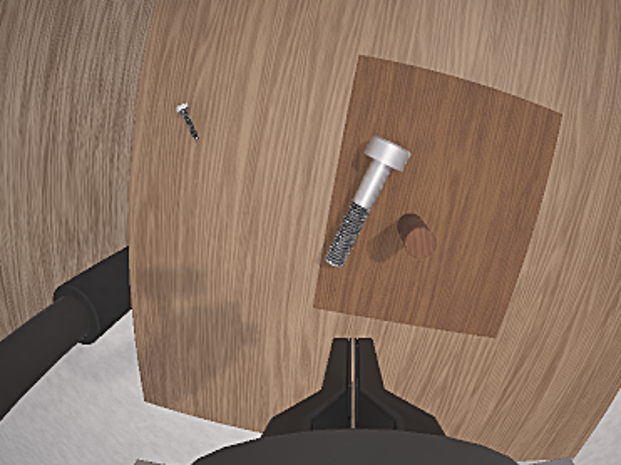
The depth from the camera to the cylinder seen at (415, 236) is 28 centimeters.
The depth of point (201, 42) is 32 centimeters.
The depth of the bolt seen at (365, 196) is 31 centimeters.
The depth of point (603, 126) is 29 centimeters.
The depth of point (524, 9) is 27 centimeters.
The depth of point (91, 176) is 62 centimeters.
